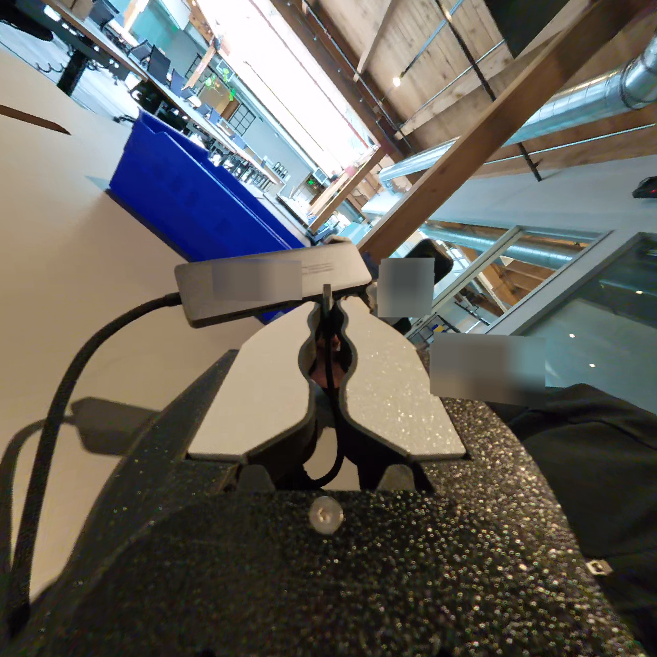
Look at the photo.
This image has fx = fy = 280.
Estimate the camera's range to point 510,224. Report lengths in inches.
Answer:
119.2 inches
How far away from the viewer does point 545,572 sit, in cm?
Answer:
4.5 centimeters
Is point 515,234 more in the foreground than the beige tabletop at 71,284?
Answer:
Nope
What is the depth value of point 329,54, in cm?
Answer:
483.5 centimeters
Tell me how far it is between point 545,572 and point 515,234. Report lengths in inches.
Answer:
145.3 inches
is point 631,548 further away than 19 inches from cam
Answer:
Nope
